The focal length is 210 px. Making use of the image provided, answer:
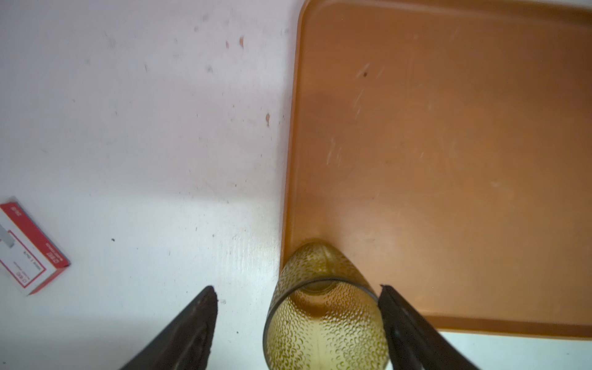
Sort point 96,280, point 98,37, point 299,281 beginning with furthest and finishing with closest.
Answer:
point 96,280, point 98,37, point 299,281

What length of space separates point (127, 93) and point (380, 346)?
25.6 centimetres

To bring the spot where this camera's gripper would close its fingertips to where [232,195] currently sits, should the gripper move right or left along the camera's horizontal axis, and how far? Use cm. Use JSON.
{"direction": "left", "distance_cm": 5.8}

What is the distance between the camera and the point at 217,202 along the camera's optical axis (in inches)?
7.37

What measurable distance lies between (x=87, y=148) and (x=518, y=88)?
37.6cm

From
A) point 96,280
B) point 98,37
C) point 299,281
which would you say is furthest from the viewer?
point 96,280

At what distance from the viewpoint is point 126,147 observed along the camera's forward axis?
0.593 feet

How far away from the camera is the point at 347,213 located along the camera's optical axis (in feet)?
0.611

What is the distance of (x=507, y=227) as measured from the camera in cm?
19.1

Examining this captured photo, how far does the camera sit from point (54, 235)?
18.7 cm

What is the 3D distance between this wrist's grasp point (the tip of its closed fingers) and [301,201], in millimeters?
96

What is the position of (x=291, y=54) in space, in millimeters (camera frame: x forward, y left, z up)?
(175, 5, 100)

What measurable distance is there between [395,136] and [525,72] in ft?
0.400

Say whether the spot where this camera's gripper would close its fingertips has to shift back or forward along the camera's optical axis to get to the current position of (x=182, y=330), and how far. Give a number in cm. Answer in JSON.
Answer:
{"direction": "back", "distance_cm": 2.2}

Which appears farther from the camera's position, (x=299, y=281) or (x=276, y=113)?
(x=276, y=113)

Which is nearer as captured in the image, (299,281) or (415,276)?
(299,281)

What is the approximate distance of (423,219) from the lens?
7.41 inches

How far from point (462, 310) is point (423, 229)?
0.087 meters

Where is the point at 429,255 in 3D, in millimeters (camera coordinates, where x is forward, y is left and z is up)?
(192, -122, -64)

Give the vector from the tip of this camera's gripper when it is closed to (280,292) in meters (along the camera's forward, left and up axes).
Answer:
(0.027, 0.009, -0.010)

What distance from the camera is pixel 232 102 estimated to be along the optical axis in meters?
0.178

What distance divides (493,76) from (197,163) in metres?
0.266

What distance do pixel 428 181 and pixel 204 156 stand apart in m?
0.199

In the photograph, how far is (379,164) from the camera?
18.2cm

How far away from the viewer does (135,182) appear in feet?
0.603

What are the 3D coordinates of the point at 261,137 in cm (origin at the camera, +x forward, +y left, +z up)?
(18.2, 3.2, 3.6)
